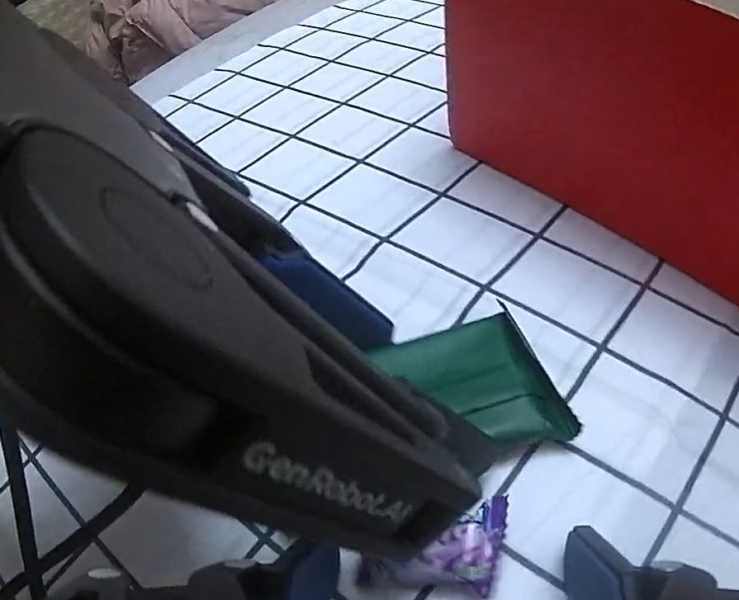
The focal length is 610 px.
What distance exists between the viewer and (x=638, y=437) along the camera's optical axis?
17.5 centimetres

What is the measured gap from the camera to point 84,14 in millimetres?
1569

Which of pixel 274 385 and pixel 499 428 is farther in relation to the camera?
pixel 499 428

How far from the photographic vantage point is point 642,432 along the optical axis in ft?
0.58

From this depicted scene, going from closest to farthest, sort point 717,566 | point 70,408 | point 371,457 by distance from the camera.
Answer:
1. point 70,408
2. point 371,457
3. point 717,566

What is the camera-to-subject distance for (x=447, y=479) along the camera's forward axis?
9.1 cm

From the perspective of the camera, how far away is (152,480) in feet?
0.20

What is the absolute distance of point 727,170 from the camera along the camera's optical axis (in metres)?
0.17

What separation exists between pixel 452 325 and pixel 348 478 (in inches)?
5.52

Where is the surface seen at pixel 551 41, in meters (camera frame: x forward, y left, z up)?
(0.201, -0.062, 0.095)

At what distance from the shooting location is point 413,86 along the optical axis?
1.106ft

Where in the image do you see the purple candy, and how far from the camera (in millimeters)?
(460, 558), 148 millimeters

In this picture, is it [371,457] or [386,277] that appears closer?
[371,457]

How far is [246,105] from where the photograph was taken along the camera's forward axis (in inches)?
13.71

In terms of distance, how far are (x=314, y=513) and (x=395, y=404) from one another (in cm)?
3.3

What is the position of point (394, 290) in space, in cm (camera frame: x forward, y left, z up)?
(23.0, -0.9, 0.3)

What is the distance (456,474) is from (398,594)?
7.8 centimetres

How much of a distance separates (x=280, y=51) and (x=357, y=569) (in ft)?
1.14
